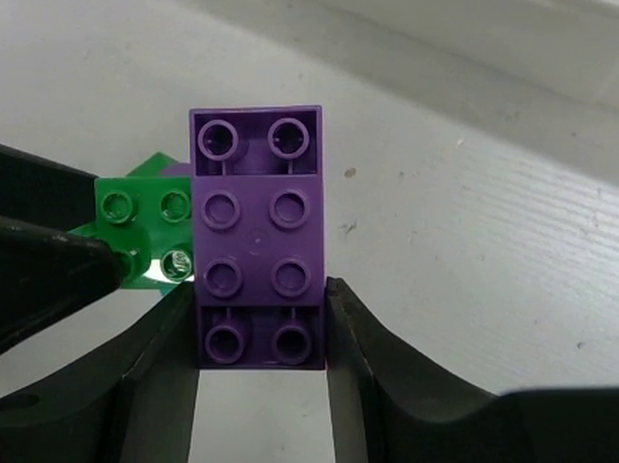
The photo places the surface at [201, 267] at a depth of 13.2cm.
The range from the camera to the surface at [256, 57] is 29.7cm.
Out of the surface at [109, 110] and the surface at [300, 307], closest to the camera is the surface at [300, 307].
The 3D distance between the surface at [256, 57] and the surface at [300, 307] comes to 19.9cm.
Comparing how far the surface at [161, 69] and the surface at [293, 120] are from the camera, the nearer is the surface at [293, 120].
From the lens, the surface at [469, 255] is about 25.3cm away.
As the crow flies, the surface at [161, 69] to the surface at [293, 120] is 21.2cm.
